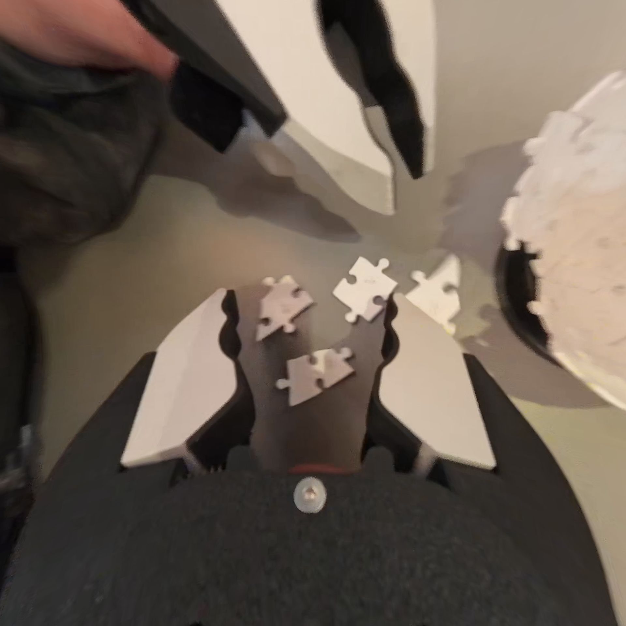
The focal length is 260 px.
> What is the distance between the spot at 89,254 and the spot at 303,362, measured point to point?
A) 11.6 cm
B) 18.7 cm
B
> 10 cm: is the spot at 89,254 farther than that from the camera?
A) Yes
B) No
A
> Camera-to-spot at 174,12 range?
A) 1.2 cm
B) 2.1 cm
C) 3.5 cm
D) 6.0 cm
D
